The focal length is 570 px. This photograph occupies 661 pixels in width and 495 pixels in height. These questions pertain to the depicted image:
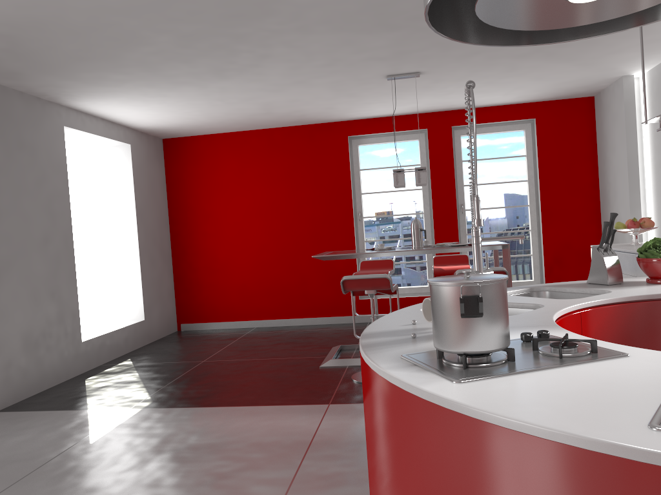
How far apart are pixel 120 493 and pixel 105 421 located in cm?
128

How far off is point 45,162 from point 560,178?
5.66 metres

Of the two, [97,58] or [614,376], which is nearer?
[614,376]

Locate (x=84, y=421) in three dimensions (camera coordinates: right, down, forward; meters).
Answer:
(-1.73, 1.22, 4.02)

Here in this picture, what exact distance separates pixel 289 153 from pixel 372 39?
10.9 ft

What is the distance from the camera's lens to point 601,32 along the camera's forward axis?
1406 millimetres

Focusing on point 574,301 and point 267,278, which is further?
point 267,278

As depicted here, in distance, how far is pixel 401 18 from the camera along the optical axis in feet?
12.5

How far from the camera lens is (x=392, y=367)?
4.50 feet

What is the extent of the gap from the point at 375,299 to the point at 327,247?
1443mm

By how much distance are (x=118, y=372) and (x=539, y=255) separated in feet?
16.6

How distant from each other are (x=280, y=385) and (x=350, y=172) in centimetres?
352

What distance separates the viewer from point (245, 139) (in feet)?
24.7

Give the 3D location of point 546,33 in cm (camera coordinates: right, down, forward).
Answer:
(55, -54, 144)

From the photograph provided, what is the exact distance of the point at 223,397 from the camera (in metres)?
4.38

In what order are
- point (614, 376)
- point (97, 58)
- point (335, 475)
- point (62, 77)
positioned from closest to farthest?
point (614, 376)
point (335, 475)
point (97, 58)
point (62, 77)

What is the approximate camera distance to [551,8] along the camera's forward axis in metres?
1.21

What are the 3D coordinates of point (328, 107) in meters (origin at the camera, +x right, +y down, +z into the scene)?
(-0.03, -1.58, 6.47)

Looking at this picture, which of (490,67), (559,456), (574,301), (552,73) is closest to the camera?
(559,456)

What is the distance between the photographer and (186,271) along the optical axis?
771 centimetres

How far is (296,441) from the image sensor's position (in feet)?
11.0

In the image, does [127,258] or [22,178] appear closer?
[22,178]

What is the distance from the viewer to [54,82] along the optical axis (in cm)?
473
